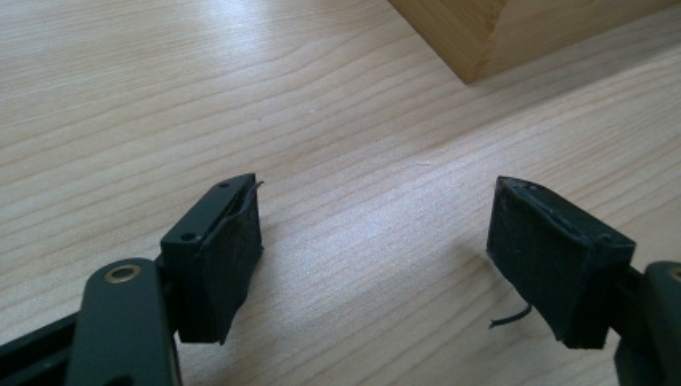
- Depth of the point at (110, 61) from the viewer (centimetres)? Leave out the unit.
= 13.9
- Depth reading at the point at (285, 200) (centimetres)? Leave out the unit.
= 11.5
- Taking depth into account, what's the distance between the point at (407, 116) and the point at (640, 258) (centimetres)? Leave out the unit.
= 8.9
- Looking at this photo, what's the depth of the point at (599, 103) (centimetres)? Leave out the unit.
= 14.0
- The point at (254, 160) is less than 25 cm from camera, true? Answer yes or no.
= yes
- What is the distance between the camera and the point at (407, 116) (centimetres)? Leave out the unit.
= 13.3
- Say how far the point at (285, 200) is from the point at (110, 61). Answer in centimetres. Leave out the unit.
= 9.6
- The point at (254, 160) and the point at (23, 45): distance (centimetres)? Leave out the unit.
= 11.1
